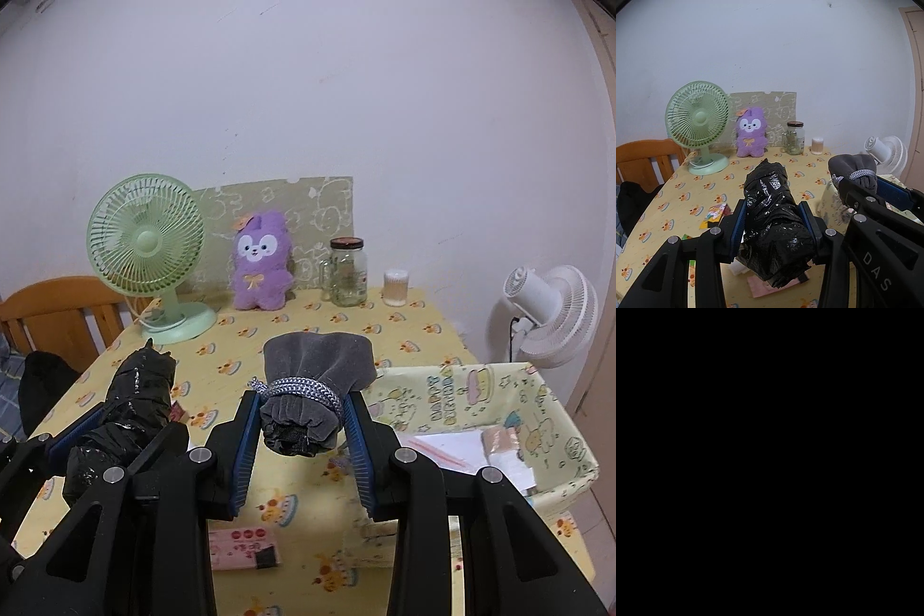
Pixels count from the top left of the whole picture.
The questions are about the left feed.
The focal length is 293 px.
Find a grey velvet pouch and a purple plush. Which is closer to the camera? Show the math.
Grey velvet pouch: pixel (314, 373), depth ≈ 12.0 cm
Purple plush: pixel (261, 265), depth ≈ 61.0 cm
Compare the depths: 12.0 < 61.0
Answer: grey velvet pouch
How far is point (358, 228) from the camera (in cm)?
67.0
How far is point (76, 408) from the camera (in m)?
0.36
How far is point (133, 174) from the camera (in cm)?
59.6
